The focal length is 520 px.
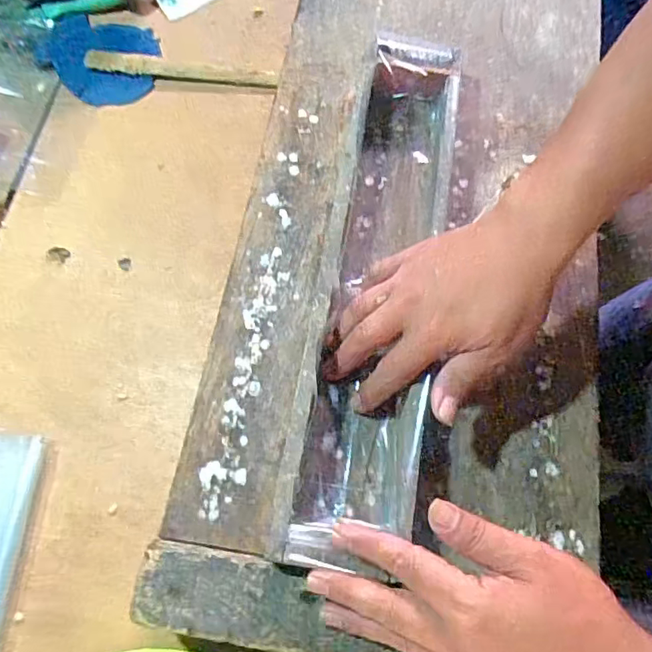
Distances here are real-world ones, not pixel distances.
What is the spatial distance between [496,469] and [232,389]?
7.85 inches

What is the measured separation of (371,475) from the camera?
0.371 metres

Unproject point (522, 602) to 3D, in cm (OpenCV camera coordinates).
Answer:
(9.9, 14.0, 26.5)

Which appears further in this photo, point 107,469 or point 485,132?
point 485,132

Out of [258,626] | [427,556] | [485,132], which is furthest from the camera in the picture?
[485,132]

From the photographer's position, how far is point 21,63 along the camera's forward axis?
1.808 feet

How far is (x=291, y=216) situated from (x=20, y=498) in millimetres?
309

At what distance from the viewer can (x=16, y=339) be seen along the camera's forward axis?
1.508 ft

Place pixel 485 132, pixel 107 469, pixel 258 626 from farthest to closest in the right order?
pixel 485 132 → pixel 107 469 → pixel 258 626

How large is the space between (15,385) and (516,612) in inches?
16.17

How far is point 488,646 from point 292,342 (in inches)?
9.07

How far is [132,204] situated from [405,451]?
1.148 feet

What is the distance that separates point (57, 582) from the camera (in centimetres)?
39.0

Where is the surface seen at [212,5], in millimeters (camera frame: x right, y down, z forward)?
(-125, -355, 581)

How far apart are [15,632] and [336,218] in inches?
14.93

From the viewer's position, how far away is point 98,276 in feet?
1.570

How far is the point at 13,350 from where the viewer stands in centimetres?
45.5

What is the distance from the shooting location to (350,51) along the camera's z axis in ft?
1.620

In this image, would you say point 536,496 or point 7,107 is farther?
point 7,107

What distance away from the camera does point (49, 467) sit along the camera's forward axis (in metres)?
0.415

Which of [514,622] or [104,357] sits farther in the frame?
[104,357]

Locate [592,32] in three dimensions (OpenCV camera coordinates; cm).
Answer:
(26.3, -29.0, 51.9)

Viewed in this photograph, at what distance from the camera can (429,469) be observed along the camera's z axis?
1.208 feet
